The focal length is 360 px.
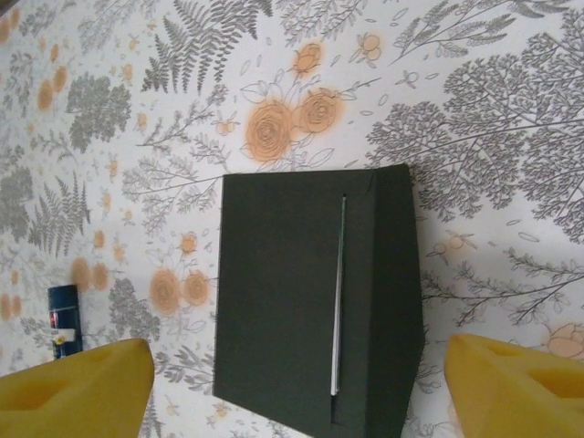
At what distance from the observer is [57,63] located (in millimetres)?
434

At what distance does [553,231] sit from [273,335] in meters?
0.180

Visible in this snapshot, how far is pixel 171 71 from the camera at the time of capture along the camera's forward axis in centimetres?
31.9

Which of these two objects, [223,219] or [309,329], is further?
[223,219]

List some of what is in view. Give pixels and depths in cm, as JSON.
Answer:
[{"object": "thin white green-edged letter", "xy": [338, 301], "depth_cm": 22.3}]

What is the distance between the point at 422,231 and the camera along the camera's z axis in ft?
0.658

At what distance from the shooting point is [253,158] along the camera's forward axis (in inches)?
10.50

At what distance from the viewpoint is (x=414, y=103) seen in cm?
20.4

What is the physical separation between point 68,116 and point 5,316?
0.312 metres

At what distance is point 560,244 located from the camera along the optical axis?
167mm

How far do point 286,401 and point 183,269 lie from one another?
13.7 cm

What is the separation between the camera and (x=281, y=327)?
24.9 centimetres

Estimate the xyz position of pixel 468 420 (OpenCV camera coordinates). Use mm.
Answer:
(41, 48, 84)

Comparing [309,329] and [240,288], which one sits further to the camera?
[240,288]

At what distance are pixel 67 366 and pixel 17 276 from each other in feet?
1.749

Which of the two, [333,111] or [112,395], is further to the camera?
[333,111]

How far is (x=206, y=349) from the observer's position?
0.951 ft

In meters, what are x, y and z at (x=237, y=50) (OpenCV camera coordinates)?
(-0.044, -0.131, 0.277)
